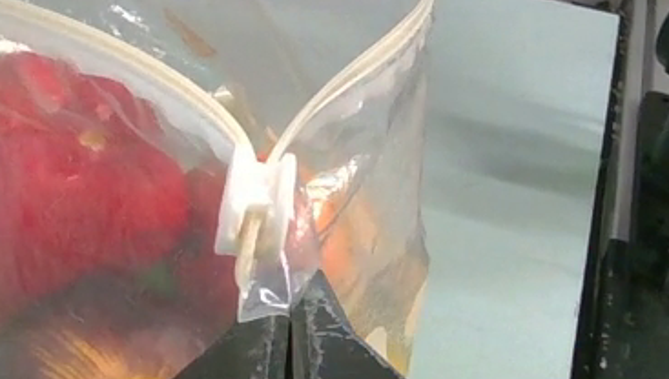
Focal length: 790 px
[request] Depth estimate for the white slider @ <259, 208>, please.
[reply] Approximately 11.5 cm.
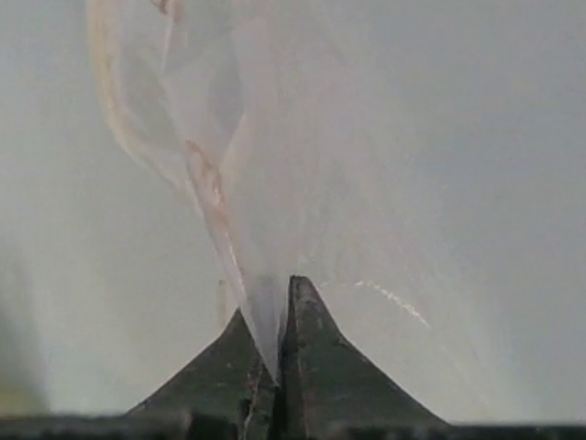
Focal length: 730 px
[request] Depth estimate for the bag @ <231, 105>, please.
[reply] Approximately 40.4 cm.
